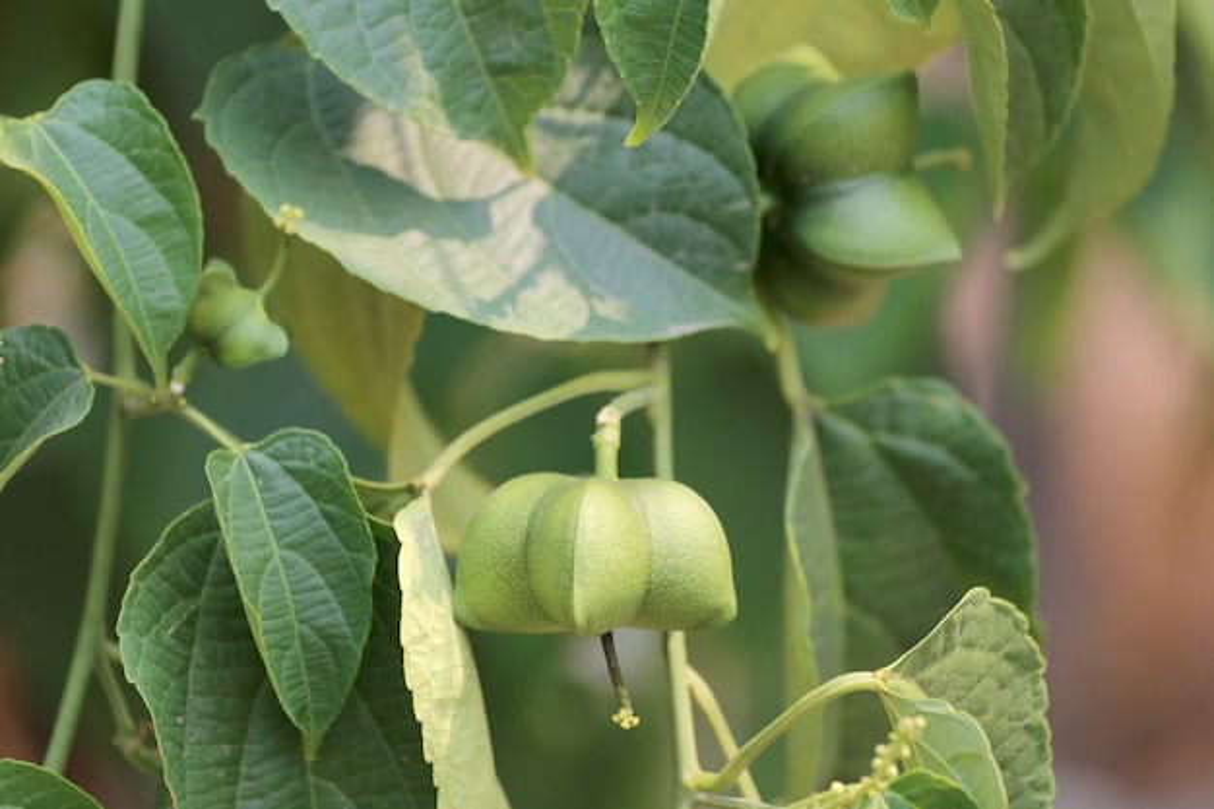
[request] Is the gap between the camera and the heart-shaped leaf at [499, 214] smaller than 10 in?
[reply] no
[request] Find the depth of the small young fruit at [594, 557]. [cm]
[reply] about 36.6 cm
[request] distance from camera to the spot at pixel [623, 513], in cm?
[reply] about 37.1 cm
